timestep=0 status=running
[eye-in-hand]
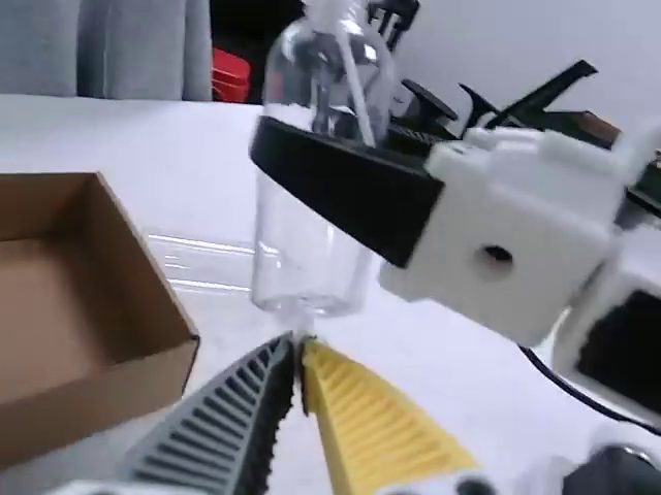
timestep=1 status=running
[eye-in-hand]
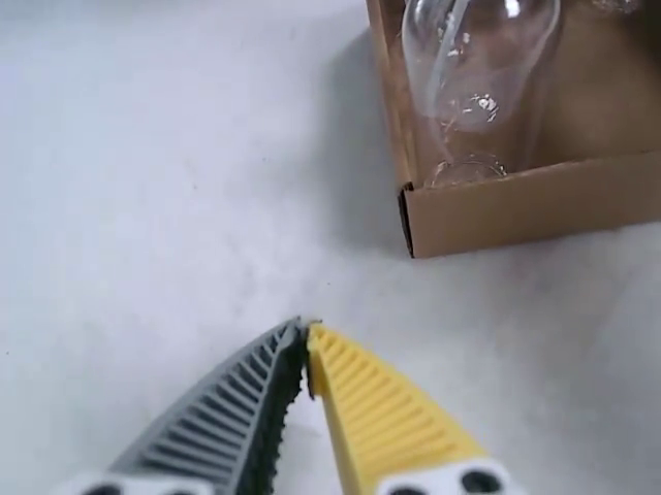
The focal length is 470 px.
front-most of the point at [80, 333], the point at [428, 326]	the point at [428, 326]
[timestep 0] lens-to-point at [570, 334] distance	11.1 cm
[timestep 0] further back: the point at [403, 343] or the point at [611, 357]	the point at [403, 343]
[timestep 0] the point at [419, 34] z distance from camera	195.1 cm
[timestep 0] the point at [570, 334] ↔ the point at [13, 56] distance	49.6 cm
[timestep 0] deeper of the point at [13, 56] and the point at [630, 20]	the point at [630, 20]
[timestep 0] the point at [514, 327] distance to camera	12.3 cm
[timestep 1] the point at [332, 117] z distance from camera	23.5 cm
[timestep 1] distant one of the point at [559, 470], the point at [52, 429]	the point at [52, 429]
